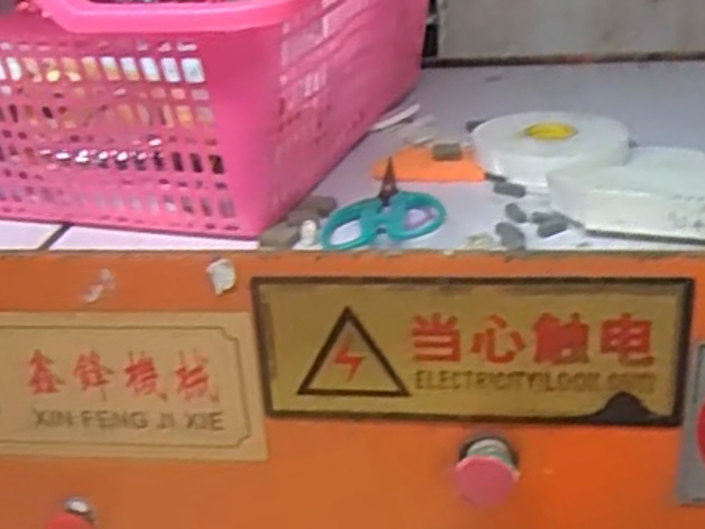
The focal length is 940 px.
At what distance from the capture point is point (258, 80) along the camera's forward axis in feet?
2.040

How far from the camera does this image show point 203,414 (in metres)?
0.680

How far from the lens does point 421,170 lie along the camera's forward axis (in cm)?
77.0

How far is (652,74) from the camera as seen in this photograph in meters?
0.980

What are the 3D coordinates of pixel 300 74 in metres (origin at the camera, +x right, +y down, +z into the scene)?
(-0.037, -0.133, 0.660)

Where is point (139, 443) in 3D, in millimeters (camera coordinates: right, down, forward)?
(-158, 133, 699)

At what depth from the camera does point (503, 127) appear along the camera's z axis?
804 millimetres

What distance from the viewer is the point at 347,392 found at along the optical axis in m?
0.656

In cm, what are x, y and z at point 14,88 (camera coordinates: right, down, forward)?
(-23.7, -12.4, 66.3)

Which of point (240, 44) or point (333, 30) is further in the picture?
point (333, 30)

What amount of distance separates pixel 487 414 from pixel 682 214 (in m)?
0.184

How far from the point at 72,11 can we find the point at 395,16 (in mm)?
375

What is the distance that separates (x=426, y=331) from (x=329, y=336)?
0.066m

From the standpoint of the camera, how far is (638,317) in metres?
0.598

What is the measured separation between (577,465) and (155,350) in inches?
12.00

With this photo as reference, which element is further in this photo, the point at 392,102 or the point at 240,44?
the point at 392,102

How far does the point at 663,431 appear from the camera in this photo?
2.072 feet

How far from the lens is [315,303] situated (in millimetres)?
629

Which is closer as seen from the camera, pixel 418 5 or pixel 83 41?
pixel 83 41

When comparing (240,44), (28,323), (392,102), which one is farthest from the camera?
(392,102)

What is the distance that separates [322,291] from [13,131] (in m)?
0.256

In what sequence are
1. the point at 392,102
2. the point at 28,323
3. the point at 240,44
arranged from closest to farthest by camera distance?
the point at 240,44 → the point at 28,323 → the point at 392,102

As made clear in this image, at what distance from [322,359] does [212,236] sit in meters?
0.122
